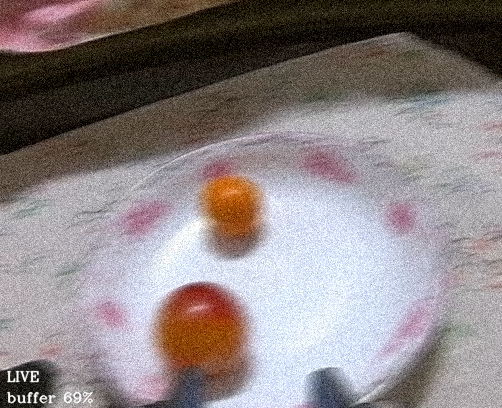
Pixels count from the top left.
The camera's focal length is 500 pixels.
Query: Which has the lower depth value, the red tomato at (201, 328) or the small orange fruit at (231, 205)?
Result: red tomato
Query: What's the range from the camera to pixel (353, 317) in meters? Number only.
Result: 0.242
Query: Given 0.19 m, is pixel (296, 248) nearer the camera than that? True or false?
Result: False.
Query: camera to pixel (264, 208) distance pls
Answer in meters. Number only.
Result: 0.301
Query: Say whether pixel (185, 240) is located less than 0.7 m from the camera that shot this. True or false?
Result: True.
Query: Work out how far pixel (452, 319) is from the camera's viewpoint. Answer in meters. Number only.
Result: 0.239
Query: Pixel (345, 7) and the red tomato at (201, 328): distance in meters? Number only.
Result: 0.266
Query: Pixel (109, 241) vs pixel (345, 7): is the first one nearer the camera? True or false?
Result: True.
